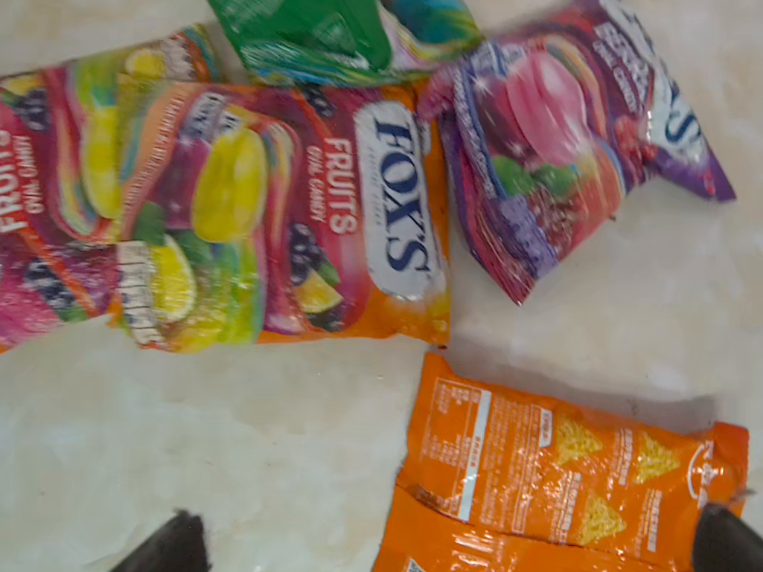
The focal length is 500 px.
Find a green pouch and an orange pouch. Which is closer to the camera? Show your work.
Green pouch: pixel (335, 1), depth ~ 25.4 cm
Orange pouch: pixel (548, 469), depth ~ 20.7 cm
Comparison: 20.7 < 25.4
Closer: orange pouch
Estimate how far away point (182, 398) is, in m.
0.236
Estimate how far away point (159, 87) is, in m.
0.238
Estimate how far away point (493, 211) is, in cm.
23.4
